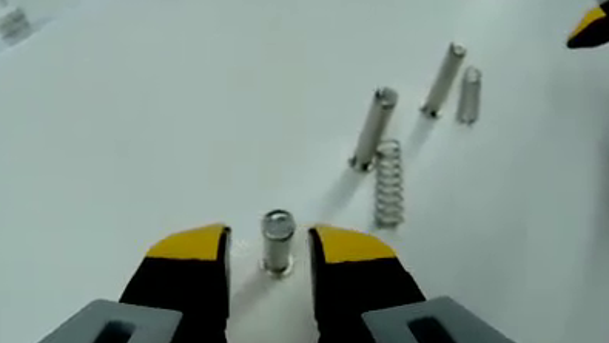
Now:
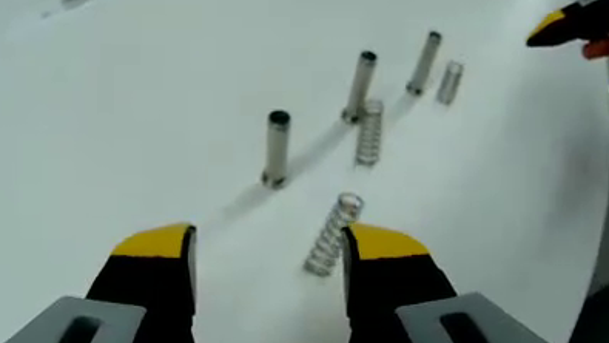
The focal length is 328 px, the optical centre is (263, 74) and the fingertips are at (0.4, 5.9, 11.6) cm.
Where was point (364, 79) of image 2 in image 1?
[380, 123]
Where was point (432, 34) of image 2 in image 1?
[452, 51]
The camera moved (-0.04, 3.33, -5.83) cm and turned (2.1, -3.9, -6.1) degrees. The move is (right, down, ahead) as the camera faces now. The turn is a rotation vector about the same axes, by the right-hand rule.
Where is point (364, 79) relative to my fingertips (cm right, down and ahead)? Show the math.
Match in image 1: (380, 123)
Lens distortion: small
Without the rotation = (380, 123) rotated by (-2.1, 3.9, 6.1) degrees = (400, 151)
Shift in y = 151 - 79 = 72 px
Pixels from centre = 151 - 74 = 77 px
Depth = (focal length * move down - pixels from centre * move ahead) / shift = (328 * 3.33 - 77 * (-5.83)) / 72 = (1092.24 - (-448.91)) / 72 = 1541.15 / 72 = 21.4 cm
Right of the camera ~ 6.8 cm
Down from the camera ~ 0.3 cm
Offset = (right, down, depth) - fingertips = (6.8, 0.3, 21.4) - (0.4, 5.9, 11.6) = (6.4, -5.6, 9.8) cm
Would the fingertips close on that exact spot? no
